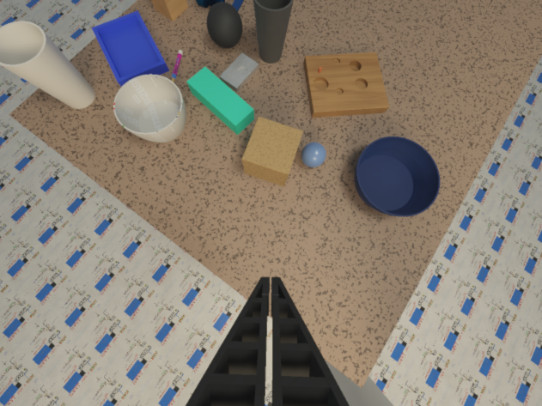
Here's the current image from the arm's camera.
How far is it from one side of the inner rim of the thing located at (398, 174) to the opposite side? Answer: 5.2in
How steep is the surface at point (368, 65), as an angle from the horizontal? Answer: 0°
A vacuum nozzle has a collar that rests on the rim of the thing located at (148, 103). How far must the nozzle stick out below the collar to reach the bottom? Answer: 1.9in
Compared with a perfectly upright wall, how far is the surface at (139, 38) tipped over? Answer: 90°
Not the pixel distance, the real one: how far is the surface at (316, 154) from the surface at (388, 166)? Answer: 5.9in
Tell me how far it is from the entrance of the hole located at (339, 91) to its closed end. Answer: 0.2in
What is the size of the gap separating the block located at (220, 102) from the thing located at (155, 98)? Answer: 1.0in
